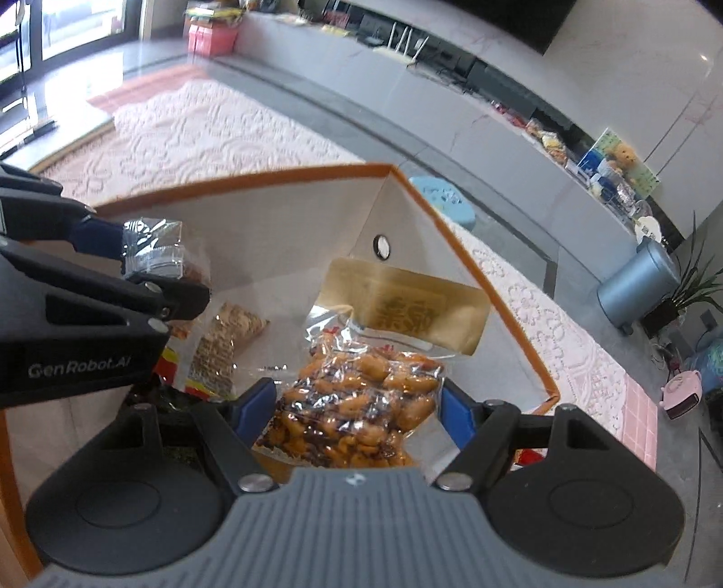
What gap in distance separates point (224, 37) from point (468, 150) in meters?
1.556

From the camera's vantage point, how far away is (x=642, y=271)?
3.451ft

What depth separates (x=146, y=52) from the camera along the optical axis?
4.645ft

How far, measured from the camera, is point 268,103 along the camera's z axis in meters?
1.288

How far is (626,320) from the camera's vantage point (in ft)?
3.857

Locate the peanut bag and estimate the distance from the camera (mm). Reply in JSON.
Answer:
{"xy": [362, 398], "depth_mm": 124}

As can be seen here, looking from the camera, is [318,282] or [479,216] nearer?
[318,282]

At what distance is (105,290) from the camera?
0.266ft

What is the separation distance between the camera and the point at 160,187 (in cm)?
31.4

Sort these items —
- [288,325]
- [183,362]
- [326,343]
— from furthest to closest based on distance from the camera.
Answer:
[288,325]
[183,362]
[326,343]

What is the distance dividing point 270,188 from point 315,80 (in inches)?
67.33

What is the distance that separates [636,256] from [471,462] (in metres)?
1.624

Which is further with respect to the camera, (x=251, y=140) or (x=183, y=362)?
(x=251, y=140)

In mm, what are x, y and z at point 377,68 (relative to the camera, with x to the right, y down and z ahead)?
(105, -1111, 1316)

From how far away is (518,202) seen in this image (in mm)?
1396

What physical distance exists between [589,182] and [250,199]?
1.595 m

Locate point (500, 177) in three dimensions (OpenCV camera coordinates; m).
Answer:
(0.662, -0.581, 1.372)

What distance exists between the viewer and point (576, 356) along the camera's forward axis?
15.04 inches
